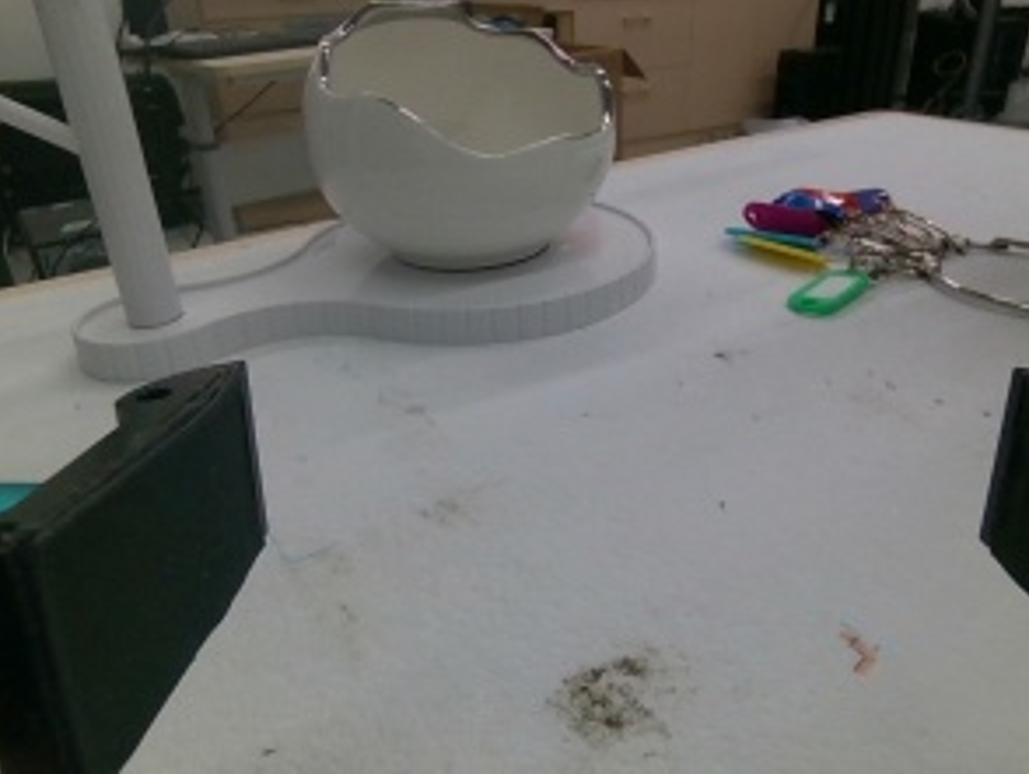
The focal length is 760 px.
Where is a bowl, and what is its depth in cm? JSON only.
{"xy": [460, 117], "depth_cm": 37.9}
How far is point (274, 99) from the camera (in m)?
1.813
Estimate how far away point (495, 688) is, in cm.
15.9
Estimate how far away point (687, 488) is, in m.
0.216
